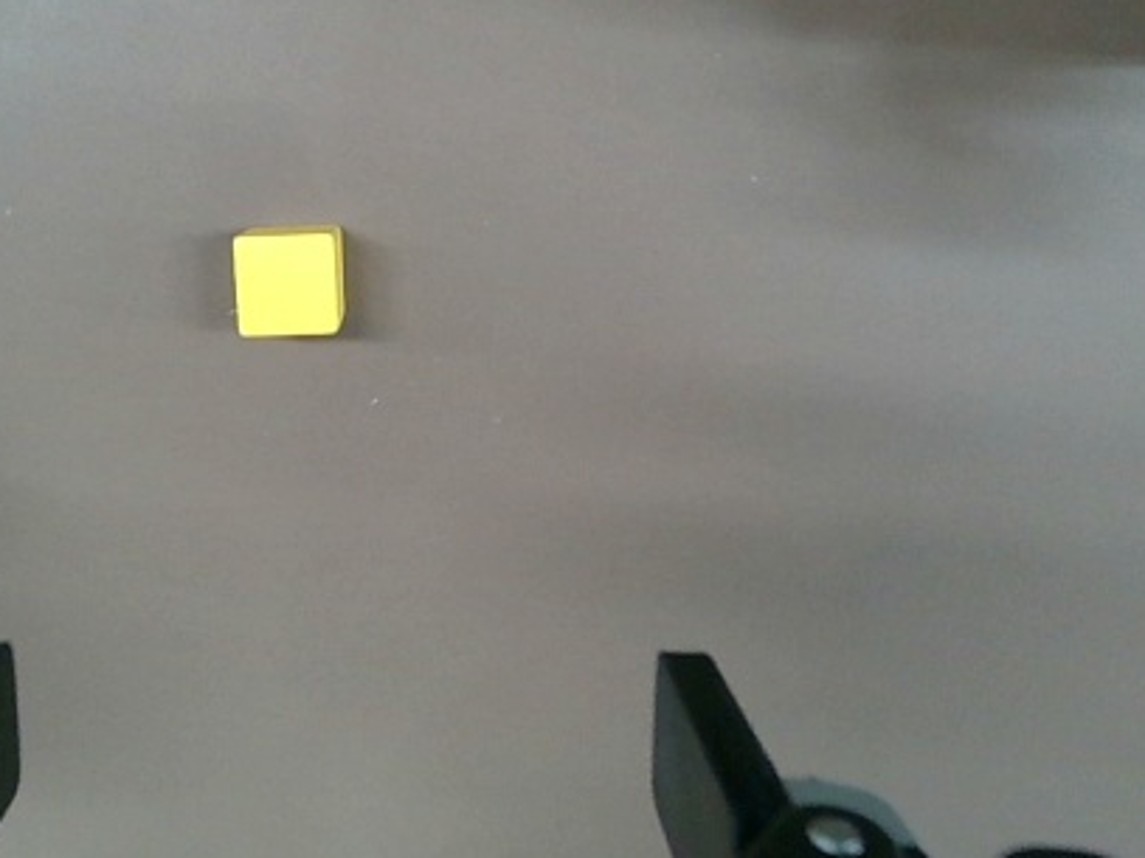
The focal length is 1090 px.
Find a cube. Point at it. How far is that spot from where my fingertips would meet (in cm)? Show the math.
Where the fingertips would meet: pixel (346, 679), depth ~ 16.4 cm
Cube: pixel (288, 285), depth ~ 53.1 cm
Ahead = object depth - fingertip depth = 53.1 - 16.4 = 36.7 cm
Right of the fingertips ~ -5.2 cm
Down from the fingertips ~ -5.8 cm
Distance = sqrt(ahead**2 + right**2 + down**2) = sqrt(36.7**2 + (-5.2)**2 + (-5.8)**2) = 37.5 cm
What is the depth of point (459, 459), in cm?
59.6
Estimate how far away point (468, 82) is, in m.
0.566
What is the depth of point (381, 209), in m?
0.576
